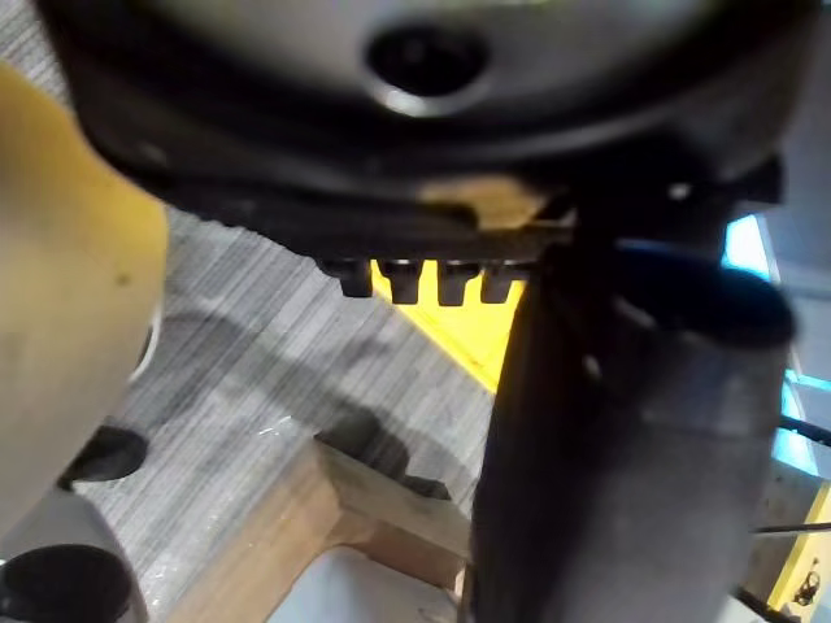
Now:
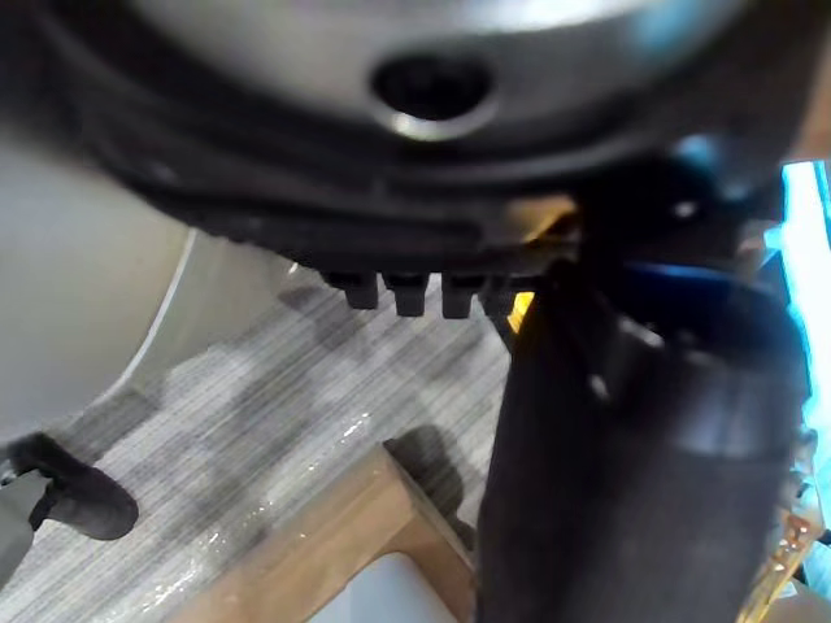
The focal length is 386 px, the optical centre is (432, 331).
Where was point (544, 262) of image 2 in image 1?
on the gripper
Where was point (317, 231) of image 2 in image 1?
on the gripper
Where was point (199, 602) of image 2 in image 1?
out of view
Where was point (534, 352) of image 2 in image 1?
on the gripper
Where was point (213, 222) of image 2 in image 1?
on the gripper
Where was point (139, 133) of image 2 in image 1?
on the gripper
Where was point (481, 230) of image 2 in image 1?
on the gripper
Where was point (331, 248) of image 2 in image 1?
on the gripper
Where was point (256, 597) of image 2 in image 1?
out of view
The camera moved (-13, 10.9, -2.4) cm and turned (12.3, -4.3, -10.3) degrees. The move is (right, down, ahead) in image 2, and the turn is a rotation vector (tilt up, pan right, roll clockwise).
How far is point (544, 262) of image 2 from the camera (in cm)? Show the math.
In image 1: it moves with the camera, so can't triangulate
Depth by eye ~ 7.3 cm
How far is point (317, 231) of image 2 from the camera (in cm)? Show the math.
In image 1: it moves with the camera, so can't triangulate
Depth by eye ~ 6.5 cm
